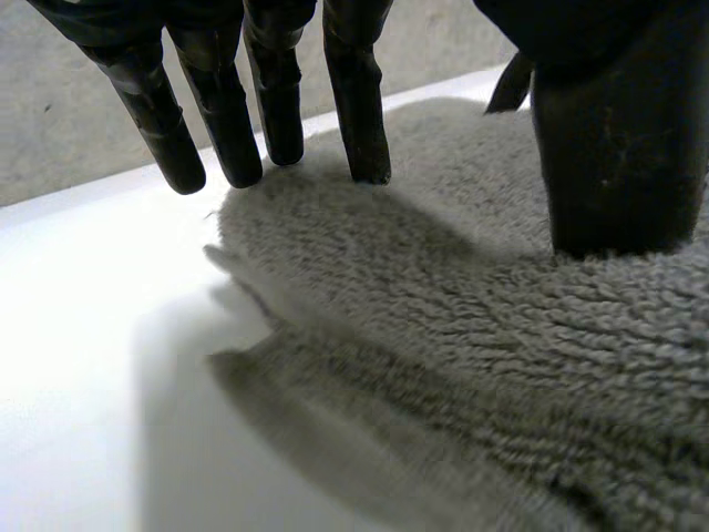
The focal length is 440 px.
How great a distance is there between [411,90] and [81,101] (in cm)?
52.2

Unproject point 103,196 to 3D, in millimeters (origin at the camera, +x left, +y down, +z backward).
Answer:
(296, -86, -507)

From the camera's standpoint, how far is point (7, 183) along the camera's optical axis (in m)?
0.551

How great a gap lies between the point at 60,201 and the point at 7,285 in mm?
255

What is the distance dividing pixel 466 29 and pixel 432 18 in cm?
8.3

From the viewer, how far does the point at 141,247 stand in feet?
1.109

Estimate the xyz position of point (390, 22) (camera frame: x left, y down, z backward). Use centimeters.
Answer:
(-5.9, -41.6, -72.7)

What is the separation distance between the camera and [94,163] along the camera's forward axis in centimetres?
59.1

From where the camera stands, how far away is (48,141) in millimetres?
557

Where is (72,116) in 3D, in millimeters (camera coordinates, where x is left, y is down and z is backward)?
(369, -199, -561)

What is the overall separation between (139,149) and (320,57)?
1.026 feet

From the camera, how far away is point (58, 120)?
0.555 metres

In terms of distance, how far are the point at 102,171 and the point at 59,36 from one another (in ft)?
0.544

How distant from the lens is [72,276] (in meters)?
0.314

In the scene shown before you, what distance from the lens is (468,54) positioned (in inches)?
32.67

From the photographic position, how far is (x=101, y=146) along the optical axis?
1.929 feet

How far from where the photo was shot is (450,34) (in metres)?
0.796
